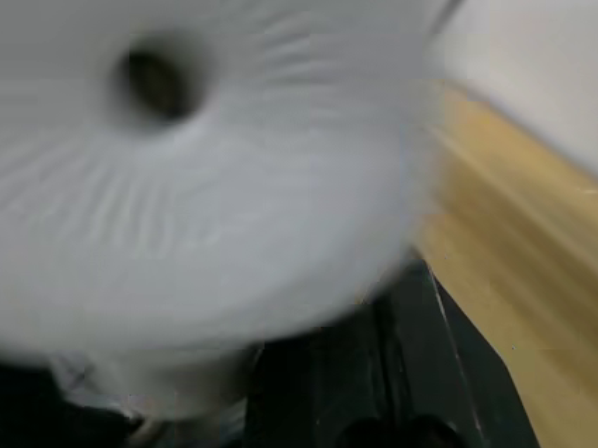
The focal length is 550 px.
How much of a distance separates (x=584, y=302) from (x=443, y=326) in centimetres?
30.9

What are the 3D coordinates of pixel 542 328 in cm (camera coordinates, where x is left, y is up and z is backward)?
(-14.7, -6.3, -33.1)

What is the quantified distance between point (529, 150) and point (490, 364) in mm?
417

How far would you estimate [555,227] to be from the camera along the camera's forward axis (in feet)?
1.243

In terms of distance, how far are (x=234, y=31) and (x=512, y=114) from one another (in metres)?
0.486

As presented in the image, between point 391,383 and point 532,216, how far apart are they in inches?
14.43

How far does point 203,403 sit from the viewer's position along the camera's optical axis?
72 mm

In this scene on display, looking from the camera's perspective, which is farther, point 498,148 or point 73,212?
point 498,148

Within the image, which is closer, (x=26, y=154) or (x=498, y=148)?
(x=26, y=154)

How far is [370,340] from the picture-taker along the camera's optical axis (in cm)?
6.7

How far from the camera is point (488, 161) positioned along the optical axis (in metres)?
0.448

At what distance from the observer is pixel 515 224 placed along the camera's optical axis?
1.293 ft

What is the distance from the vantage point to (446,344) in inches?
2.62

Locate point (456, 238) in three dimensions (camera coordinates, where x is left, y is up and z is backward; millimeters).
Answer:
(-117, -11, -405)

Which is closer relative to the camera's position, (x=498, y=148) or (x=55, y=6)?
(x=55, y=6)

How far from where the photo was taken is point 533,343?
12.91 inches

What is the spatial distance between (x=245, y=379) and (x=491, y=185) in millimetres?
397

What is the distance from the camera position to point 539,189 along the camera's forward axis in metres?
0.409

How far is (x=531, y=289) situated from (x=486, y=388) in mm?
317

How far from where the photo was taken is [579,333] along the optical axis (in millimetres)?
321

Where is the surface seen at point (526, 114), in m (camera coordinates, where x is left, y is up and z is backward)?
(-0.206, 0.098, -0.483)
